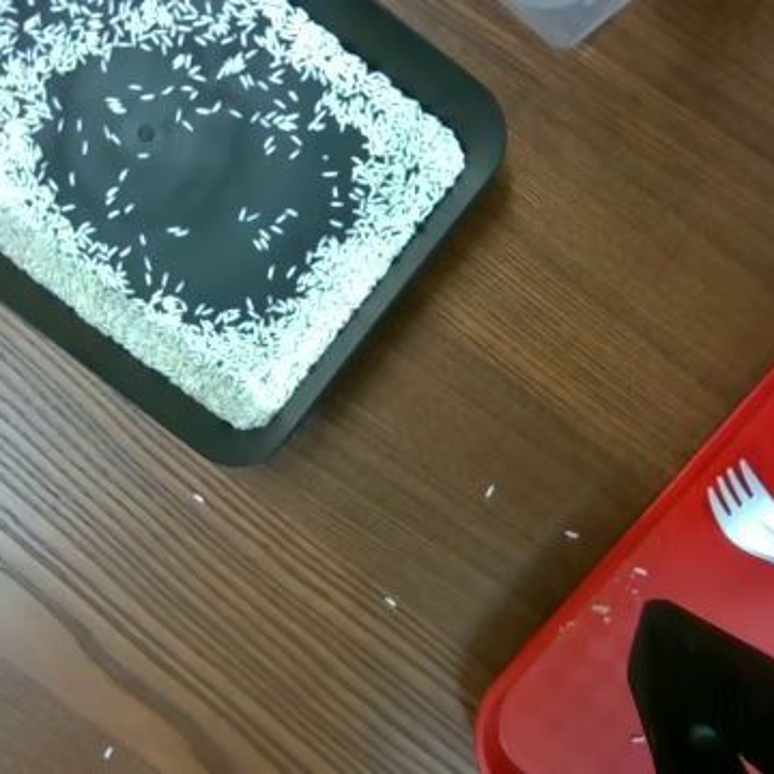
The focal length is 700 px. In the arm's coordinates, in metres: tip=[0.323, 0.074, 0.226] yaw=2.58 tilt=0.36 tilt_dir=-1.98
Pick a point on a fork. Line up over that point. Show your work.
Fork: at (755, 523)
Spot straight below the gripper: (326, 410)
Offset right in the picture ≈ 0.199 m
Offset up in the picture ≈ -0.048 m
Picture right, in the arm's axes = (cos(yaw), sin(yaw)) = (cos(2.58), sin(2.58)) = (-0.846, 0.533)
Picture up, in the arm's axes = (-sin(yaw), cos(yaw)) = (-0.533, -0.846)
Move = offset right · picture right + offset up · picture up = 0.199 · (-0.846, 0.533) + (-0.048) · (-0.533, -0.846) = (-0.143, 0.147) m
New position = tip + move = (0.323, 0.074) + (-0.143, 0.147) = (0.180, 0.221) m
Distance to move = √((-0.143)² + 0.147²) = 0.205 m
Lined up to begin with (within 0.02 m)? 0.205 ≥ 0.02, so no
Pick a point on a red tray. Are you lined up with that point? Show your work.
Red tray: at (560, 727)
Spot straight below the gripper: (326, 410)
Offset right in the picture ≈ 0.117 m
Offset up in the picture ≈ -0.157 m
Picture right, in the arm's axes = (cos(yaw), sin(yaw)) = (cos(2.58), sin(2.58)) = (-0.846, 0.533)
Picture up, in the arm's axes = (-sin(yaw), cos(yaw)) = (-0.533, -0.846)
Move = offset right · picture right + offset up · picture up = 0.117 · (-0.846, 0.533) + (-0.157) · (-0.533, -0.846) = (-0.015, 0.195) m
New position = tip + move = (0.323, 0.074) + (-0.015, 0.195) = (0.308, 0.269) m
Distance to move = √((-0.015)² + 0.195²) = 0.196 m
Lined up (within 0.02 m)? 0.196 ≥ 0.02, so no
